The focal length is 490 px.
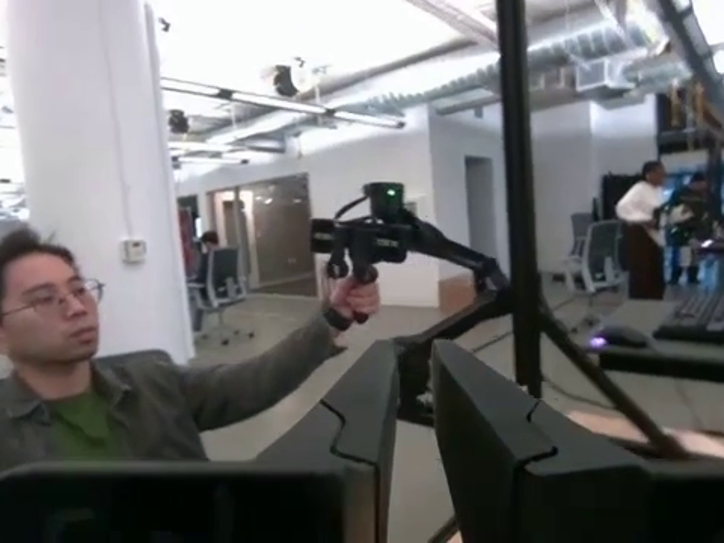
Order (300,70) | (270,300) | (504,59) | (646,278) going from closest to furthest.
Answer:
(504,59), (646,278), (300,70), (270,300)

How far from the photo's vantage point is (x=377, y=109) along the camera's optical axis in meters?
5.606

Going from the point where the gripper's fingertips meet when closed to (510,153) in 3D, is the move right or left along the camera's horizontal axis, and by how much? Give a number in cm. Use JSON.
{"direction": "right", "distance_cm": 21.0}

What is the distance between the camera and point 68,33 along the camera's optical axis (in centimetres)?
236.0

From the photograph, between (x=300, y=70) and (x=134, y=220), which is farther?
(x=300, y=70)

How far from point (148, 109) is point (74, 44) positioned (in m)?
0.416

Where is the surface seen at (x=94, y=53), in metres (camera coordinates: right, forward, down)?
(-1.305, 2.405, -1.063)

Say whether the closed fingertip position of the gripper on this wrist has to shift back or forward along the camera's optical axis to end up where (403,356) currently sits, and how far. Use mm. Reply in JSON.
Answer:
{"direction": "forward", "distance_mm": 836}

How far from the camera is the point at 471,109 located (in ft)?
19.279

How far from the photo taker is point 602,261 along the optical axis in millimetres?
4698

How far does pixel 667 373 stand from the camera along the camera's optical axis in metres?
1.022

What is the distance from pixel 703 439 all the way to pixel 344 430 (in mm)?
901

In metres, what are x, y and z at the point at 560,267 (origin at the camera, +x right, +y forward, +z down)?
(2.241, 5.459, -0.041)

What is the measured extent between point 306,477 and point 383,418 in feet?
0.120

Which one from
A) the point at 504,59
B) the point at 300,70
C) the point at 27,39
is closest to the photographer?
the point at 504,59

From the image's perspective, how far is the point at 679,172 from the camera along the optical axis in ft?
16.099

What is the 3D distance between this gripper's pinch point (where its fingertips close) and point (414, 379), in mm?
870

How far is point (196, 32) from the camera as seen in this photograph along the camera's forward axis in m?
4.025

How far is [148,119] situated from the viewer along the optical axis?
8.377ft

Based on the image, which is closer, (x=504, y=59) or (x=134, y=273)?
(x=504, y=59)

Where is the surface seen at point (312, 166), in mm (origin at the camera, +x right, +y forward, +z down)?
(-587, 5902, -1256)

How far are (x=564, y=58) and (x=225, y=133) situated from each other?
3.748 m

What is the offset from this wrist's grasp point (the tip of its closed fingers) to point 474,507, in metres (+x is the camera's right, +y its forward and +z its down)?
(0.005, -0.031, 0.019)

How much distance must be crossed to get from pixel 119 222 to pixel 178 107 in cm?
346.0

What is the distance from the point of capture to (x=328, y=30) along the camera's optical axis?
4.343 meters

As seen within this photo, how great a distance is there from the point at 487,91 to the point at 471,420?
5994 millimetres

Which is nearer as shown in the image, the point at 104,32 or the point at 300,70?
the point at 104,32
